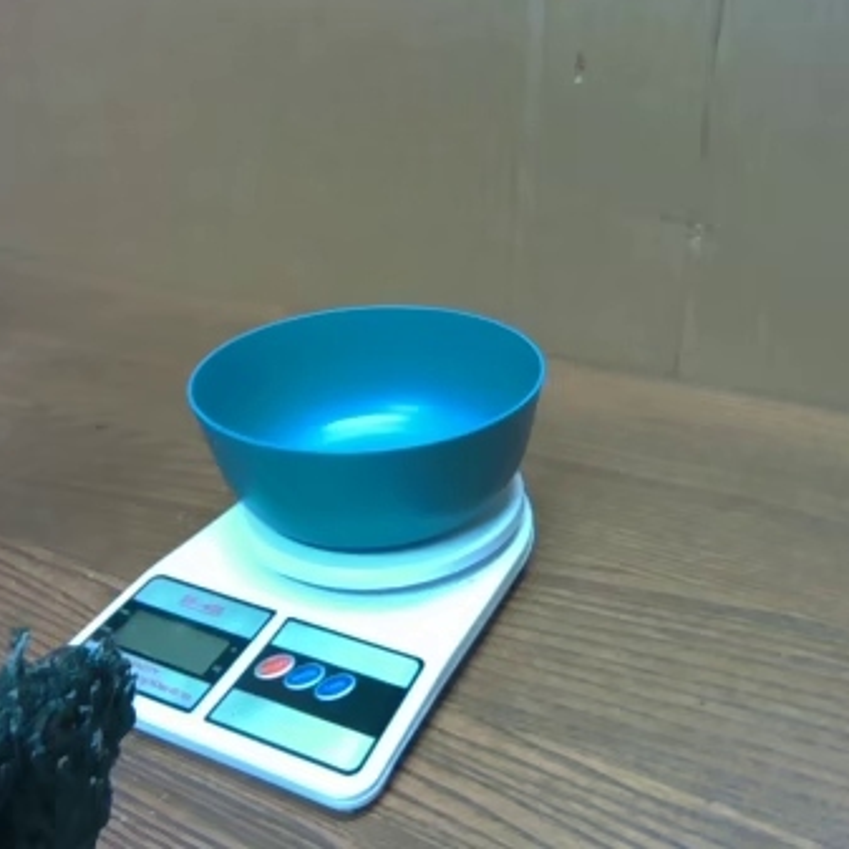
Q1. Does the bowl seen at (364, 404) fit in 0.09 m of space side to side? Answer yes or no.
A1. no

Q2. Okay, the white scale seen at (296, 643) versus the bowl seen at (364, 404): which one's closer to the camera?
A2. The closer one is the white scale.

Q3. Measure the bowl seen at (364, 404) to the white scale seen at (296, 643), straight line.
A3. Straight line: 16.6 cm.

